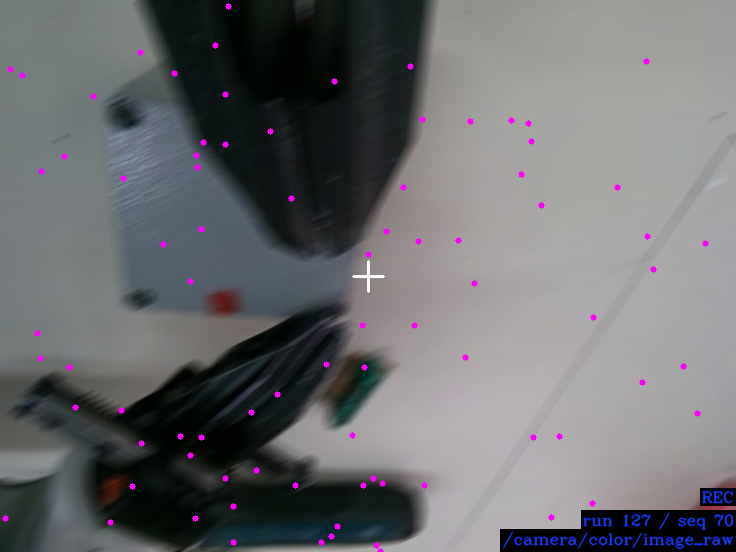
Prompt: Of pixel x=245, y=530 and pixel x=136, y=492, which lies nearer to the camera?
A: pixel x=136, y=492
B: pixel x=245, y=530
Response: A

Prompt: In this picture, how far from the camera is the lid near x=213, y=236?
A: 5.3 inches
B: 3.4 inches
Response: A

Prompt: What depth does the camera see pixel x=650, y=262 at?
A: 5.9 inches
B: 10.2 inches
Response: B

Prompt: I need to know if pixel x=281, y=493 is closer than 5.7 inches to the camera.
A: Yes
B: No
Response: B

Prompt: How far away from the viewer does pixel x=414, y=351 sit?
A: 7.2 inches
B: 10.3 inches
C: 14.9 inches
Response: B

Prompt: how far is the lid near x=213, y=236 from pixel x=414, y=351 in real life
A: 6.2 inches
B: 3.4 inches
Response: A

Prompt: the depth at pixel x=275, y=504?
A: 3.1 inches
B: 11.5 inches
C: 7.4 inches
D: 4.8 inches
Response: B

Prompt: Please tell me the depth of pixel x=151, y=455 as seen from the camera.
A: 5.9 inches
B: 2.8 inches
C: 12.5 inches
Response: A

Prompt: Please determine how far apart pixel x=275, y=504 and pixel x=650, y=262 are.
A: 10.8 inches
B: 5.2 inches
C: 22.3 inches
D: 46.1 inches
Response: A

